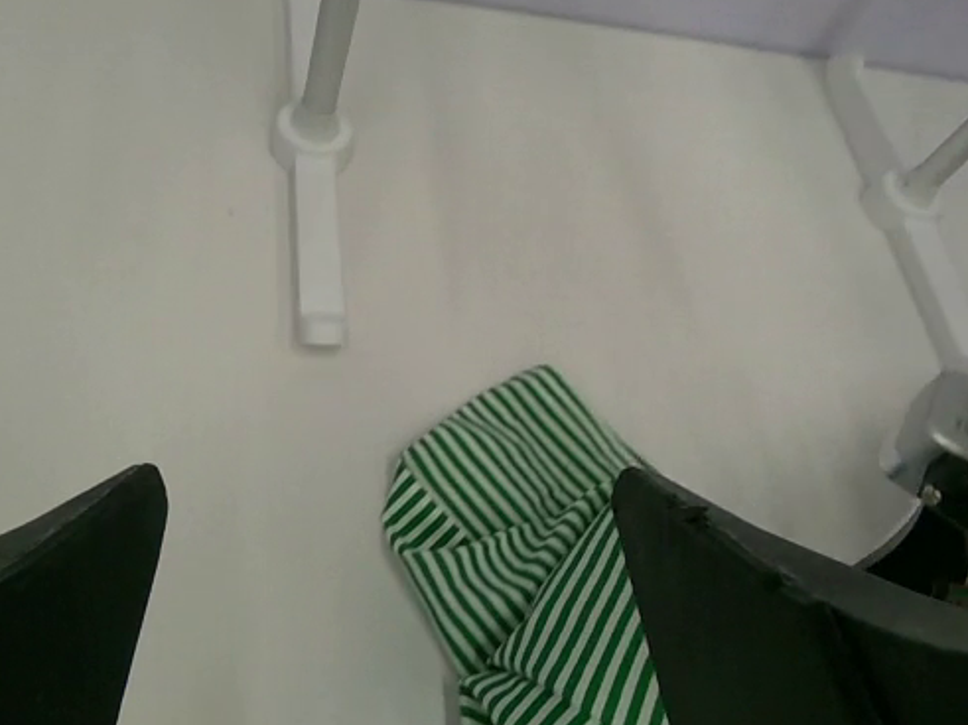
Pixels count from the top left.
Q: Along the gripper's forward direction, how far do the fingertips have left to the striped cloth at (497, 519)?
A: About 15.2 centimeters along the axis.
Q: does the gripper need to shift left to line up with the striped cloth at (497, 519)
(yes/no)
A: No.
